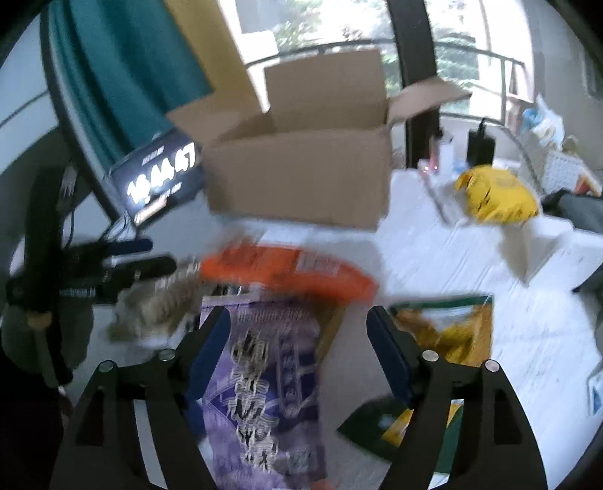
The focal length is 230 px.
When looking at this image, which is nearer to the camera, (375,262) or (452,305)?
(452,305)

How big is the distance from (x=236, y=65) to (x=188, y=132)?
0.692 ft

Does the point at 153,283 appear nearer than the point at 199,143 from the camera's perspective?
Yes

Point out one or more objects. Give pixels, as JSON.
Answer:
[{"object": "window", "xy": [339, 29]}]

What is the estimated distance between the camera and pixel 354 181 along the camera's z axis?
24.8cm

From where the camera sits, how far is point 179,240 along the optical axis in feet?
1.229

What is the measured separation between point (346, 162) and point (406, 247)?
4.81 inches

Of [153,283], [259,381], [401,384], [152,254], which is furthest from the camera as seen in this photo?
[152,254]

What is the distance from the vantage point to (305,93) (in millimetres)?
414

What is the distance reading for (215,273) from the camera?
0.187 meters

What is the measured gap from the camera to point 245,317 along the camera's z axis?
0.175 meters

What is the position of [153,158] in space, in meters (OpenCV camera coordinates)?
(-0.333, -0.204, 0.431)

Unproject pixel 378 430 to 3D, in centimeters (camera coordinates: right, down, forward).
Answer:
(5.1, 11.7, 10.6)

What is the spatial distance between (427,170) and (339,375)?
331mm

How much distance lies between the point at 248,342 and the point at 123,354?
0.220 meters

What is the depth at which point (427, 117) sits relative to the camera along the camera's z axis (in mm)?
354

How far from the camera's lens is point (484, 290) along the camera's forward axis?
0.184 meters

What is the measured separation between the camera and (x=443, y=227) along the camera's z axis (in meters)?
0.264
